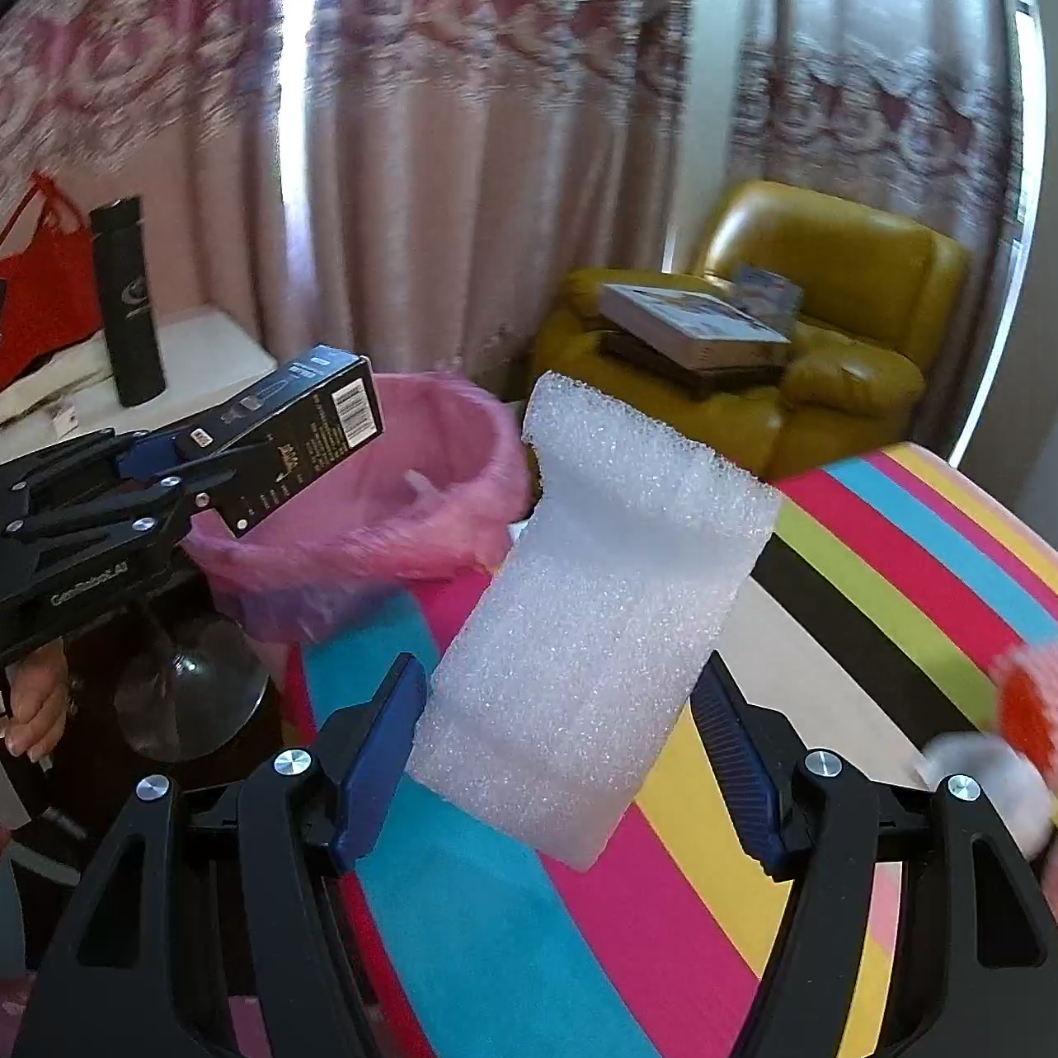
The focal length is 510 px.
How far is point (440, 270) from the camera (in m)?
1.059
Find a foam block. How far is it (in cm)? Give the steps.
Location: (561, 690)
Endpoints: (492, 582), (693, 683)
Span in pixels = √((693 − 492)² + (683 − 582)²) = 225 px
Physical span ≈ 5.2 cm
Depth = focal length × physical span ÷ span in pixels = 510 × 5.2 ÷ 225 = 11.8 cm
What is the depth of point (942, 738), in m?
0.187
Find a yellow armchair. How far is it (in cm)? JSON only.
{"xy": [881, 280], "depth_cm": 105.8}
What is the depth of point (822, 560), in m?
0.292
